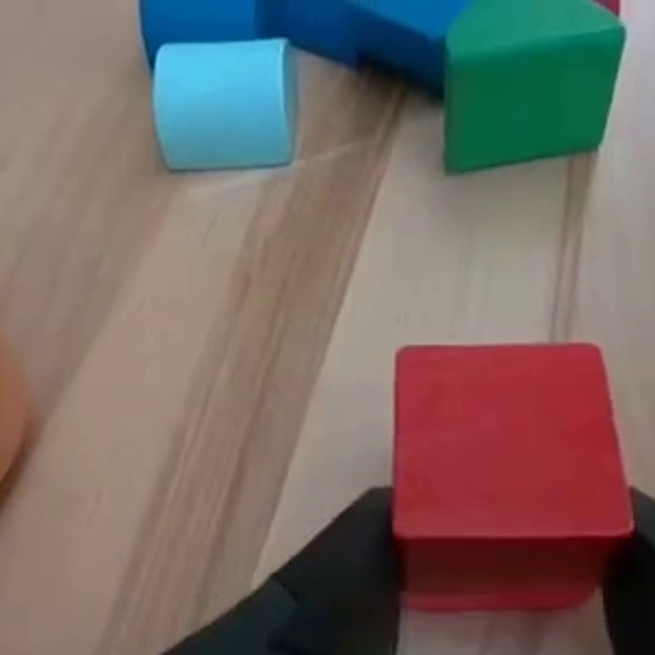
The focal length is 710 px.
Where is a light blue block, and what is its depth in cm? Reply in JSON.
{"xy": [222, 83], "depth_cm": 15.6}
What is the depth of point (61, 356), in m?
0.14
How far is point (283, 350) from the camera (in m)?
0.14
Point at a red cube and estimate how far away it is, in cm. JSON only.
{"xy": [510, 491], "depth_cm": 8.9}
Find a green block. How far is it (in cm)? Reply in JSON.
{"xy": [536, 50], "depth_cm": 14.4}
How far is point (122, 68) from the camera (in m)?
0.19
